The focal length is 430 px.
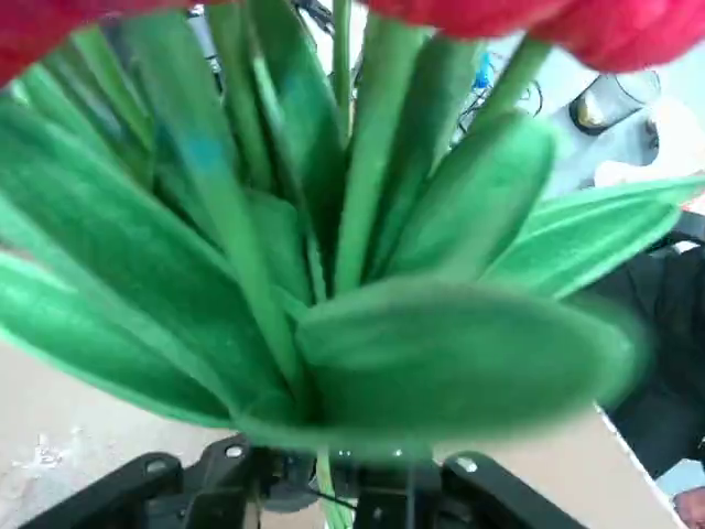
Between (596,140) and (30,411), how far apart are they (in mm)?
2085

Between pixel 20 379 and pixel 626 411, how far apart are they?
1190 millimetres

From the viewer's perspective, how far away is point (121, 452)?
517 mm

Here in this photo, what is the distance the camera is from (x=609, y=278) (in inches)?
42.40

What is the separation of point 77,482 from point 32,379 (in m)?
0.13

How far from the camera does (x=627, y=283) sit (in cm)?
106.1

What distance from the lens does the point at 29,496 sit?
0.48m

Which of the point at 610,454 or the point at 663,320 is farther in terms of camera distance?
the point at 663,320

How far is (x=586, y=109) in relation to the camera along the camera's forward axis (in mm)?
1749

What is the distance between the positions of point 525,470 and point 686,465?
0.67 metres

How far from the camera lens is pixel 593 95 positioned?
1.70 meters

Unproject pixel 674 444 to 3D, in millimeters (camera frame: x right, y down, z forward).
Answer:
(728, 401, 965)

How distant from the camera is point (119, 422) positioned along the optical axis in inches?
20.64

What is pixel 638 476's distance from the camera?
712 millimetres

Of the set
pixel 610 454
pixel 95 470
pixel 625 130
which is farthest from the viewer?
pixel 625 130

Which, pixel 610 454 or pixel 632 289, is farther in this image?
pixel 632 289

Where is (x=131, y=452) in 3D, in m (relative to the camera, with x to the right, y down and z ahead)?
(-0.276, 0.225, 0.519)
